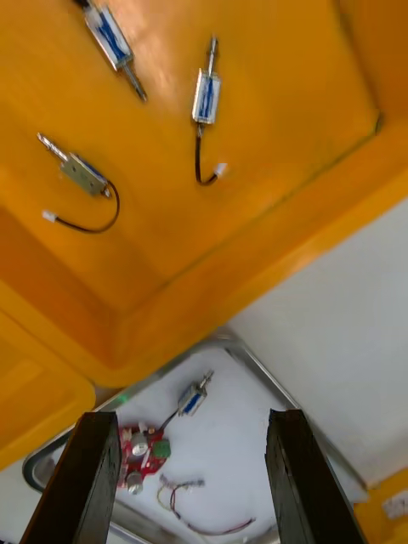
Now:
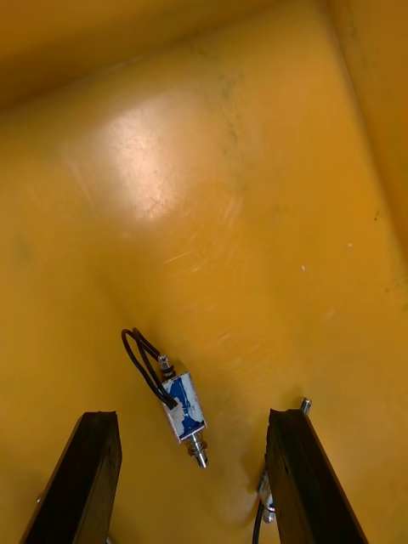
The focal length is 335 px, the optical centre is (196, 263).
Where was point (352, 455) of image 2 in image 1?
[264, 96]
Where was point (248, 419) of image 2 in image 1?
[172, 69]
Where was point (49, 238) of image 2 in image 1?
out of view
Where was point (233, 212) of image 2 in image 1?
out of view
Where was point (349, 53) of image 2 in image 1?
out of view
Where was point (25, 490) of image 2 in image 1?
[30, 140]
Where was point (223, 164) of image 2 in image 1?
out of view
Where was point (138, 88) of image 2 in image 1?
out of view
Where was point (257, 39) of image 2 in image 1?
out of view
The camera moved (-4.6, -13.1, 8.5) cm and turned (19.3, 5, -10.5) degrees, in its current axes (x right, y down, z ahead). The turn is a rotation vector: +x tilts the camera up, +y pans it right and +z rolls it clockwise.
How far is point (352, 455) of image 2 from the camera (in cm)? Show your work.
Match in image 1: (264, 96)
Lens distortion: small
Corrected for the turn = (264, 96) rotated by (-19.3, -5, 10.5) degrees = (245, 232)
Shift in y = 232 - 455 = -223 px
Pixels from centre = 232 - 263 = -31 px
Depth = (focal length * move down - pixels from centre * move ahead) / shift = (335 * (-13.1) - (-31) * 8.5) / (-223) = (-4388.5 - (-263.5)) / (-223) = -4125 / (-223) = 18.5 cm
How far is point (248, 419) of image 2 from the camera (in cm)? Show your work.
Match in image 1: (172, 69)
Lens distortion: small
Corrected for the turn = (172, 69) rotated by (-19.3, -5, 10.5) degrees = (169, 195)
Shift in y = 195 - 419 = -224 px
Pixels from centre = 195 - 263 = -68 px
Depth = (focal length * move down - pixels from centre * move ahead) / shift = (335 * (-13.1) - (-68) * 8.5) / (-224) = (-4388.5 - (-578)) / (-224) = -3810.5 / (-224) = 17.0 cm
